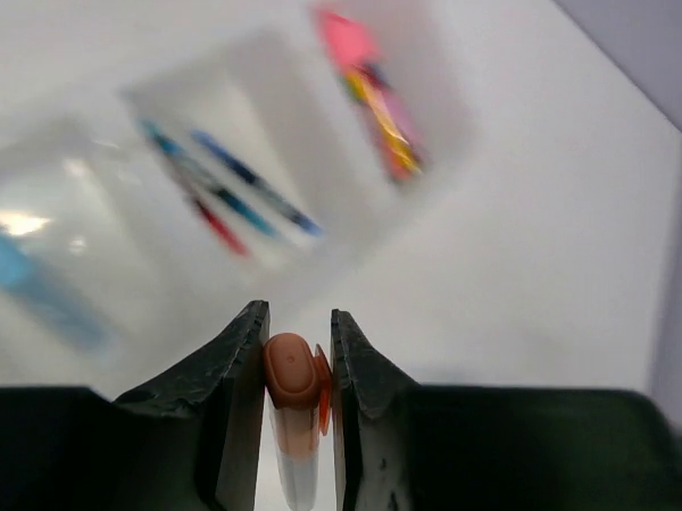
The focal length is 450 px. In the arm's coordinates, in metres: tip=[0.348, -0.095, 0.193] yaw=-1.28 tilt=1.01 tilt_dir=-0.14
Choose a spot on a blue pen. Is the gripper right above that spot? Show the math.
Blue pen: at (276, 201)
Going straight down, the gripper lands at: (162, 291)
Offset right in the image ≈ 0.084 m
Offset up in the image ≈ 0.067 m
Image right, in the arm's axes = (cos(yaw), sin(yaw)) = (cos(-1.28), sin(-1.28)) = (0.287, -0.958)
Image up, in the arm's axes = (-sin(yaw), cos(yaw)) = (0.958, 0.287)
Move = offset right × image right + offset up × image up = 0.084 × (0.287, -0.958) + 0.067 × (0.958, 0.287) = (0.088, -0.061) m
Target = tip + move = (0.348, -0.095) + (0.088, -0.061) = (0.436, -0.156) m
Length of the move = √(0.088² + (-0.061)²) = 0.107 m
Lined up (within 0.02 m)? 0.107 ≥ 0.02, so no
